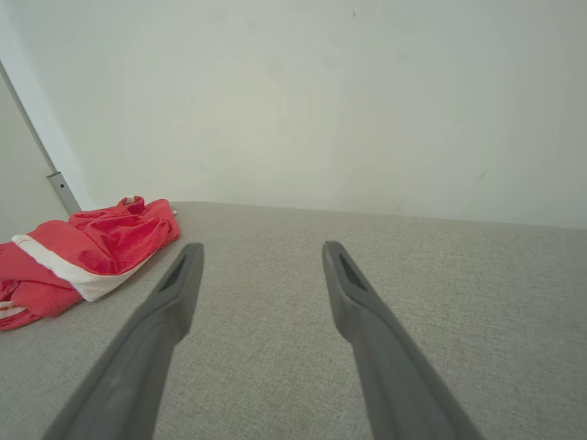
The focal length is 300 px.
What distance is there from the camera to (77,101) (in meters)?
0.759

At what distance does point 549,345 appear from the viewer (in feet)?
0.628

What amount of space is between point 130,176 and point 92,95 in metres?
0.224

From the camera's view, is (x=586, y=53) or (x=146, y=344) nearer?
(x=146, y=344)

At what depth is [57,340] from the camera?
0.256m

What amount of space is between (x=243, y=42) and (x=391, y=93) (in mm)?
263

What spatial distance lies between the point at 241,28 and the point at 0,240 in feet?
2.819

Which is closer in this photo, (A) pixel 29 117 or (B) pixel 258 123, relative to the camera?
(B) pixel 258 123

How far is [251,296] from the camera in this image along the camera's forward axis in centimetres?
26.5

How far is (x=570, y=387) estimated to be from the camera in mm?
167

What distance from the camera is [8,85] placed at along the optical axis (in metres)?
0.725

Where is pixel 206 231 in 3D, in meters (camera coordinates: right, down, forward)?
(-0.114, 0.015, 0.389)

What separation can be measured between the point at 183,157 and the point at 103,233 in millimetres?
398

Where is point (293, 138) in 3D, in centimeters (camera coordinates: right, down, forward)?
(-0.1, -14.6, 53.9)

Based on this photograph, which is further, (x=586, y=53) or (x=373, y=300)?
(x=586, y=53)

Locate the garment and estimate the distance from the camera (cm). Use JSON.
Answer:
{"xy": [78, 256], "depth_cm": 28.6}

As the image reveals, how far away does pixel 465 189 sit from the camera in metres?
0.447

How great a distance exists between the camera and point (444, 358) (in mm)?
194
